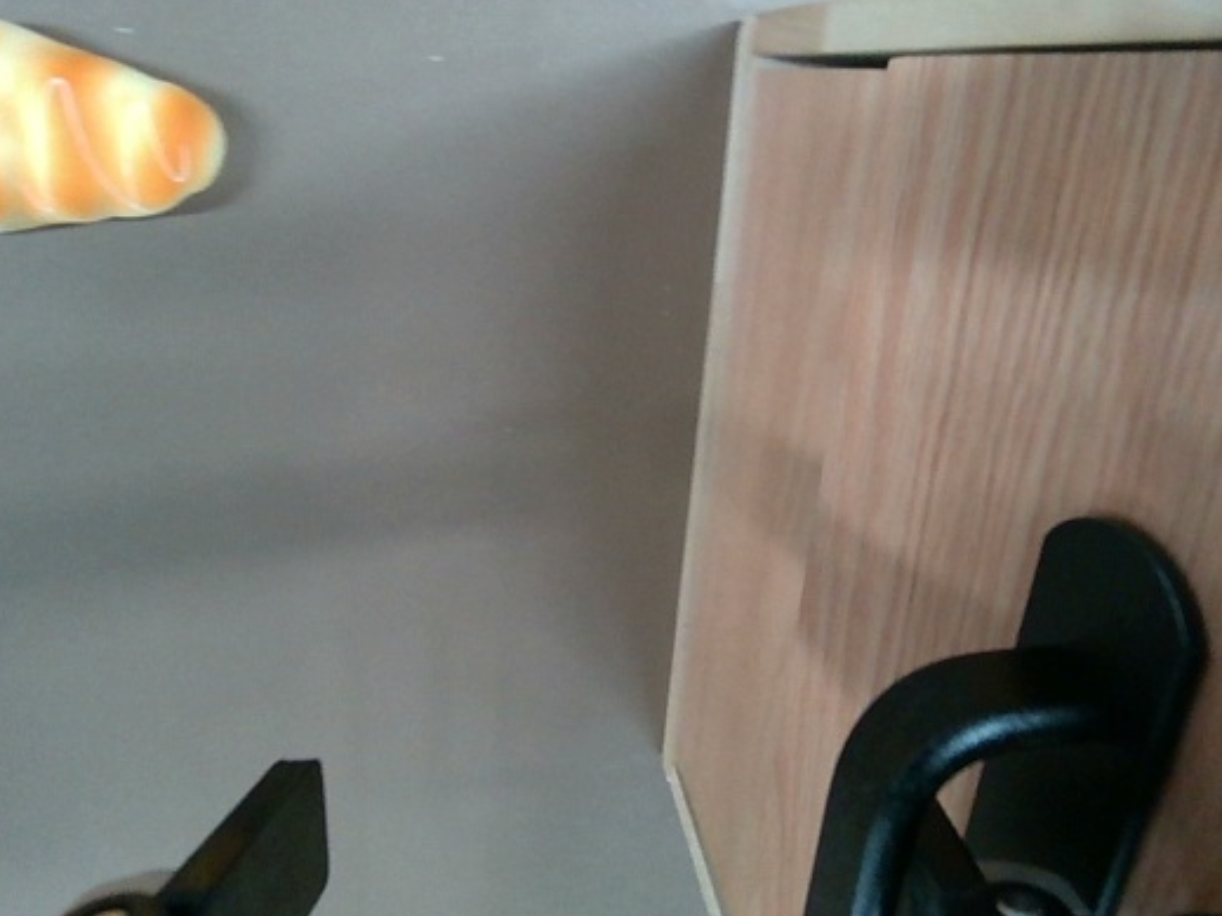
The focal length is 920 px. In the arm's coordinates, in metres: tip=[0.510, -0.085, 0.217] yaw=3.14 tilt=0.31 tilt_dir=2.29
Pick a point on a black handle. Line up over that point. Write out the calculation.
Black handle: at (888, 759)
Going straight down, the gripper lands at: (505, 361)
Error right in the image ≈ 0.038 m
Error up in the image ≈ 0.020 m (measured parallel to the ground, though from here the point appears below the landing spot)
Image right, in the arm's axes = (cos(yaw), sin(yaw)) = (cos(3.14), sin(3.14)) = (-1.000, 0.002)
Image up, in the arm's axes = (-sin(yaw), cos(yaw)) = (-0.002, -1.000)
Move = error right × image right + error up × image up = 0.038 × (-1.000, 0.002) + 0.020 × (-0.002, -1.000) = (-0.038, -0.020) m
Target = tip + move = (0.510, -0.085) + (-0.038, -0.020) = (0.472, -0.105) m
Distance to move = √((-0.038)² + (-0.020)²) = 0.043 m
Lined up to begin with (within 0.02 m)? 0.043 ≥ 0.02, so no
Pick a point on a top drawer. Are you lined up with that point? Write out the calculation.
Top drawer: at (1025, 377)
Going straight down, the gripper lands at: (505, 361)
Error right in the image ≈ 0.083 m
Error up in the image ≈ 0.057 m
Image right, in the arm's axes = (cos(yaw), sin(yaw)) = (cos(3.14), sin(3.14)) = (-1.000, 0.002)
Image up, in the arm's axes = (-sin(yaw), cos(yaw)) = (-0.002, -1.000)
Move = error right × image right + error up × image up = 0.083 × (-1.000, 0.002) + 0.057 × (-0.002, -1.000) = (-0.083, -0.057) m
Target = tip + move = (0.510, -0.085) + (-0.083, -0.057) = (0.427, -0.142) m
Distance to move = √((-0.083)² + (-0.057)²) = 0.101 m
Lined up (within 0.02 m)? 0.101 ≥ 0.02, so no
